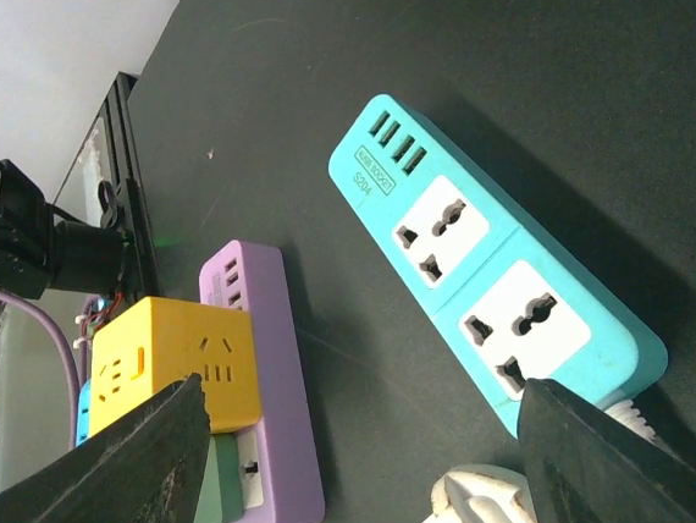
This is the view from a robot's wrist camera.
1. To get my fingers lined up with the teal power strip at x=517, y=307, which way and how far do I move sideways (inches)? Round it.
Right: 2 in
2. To get my fingers lined up with the yellow cube at x=166, y=340, which way and how far do I move sideways (inches)? Round it.
Left: 3 in
3. Give me the range from the camera to the teal power strip at x=517, y=307. Report lengths in inches. Round it.
Roughly 6 in
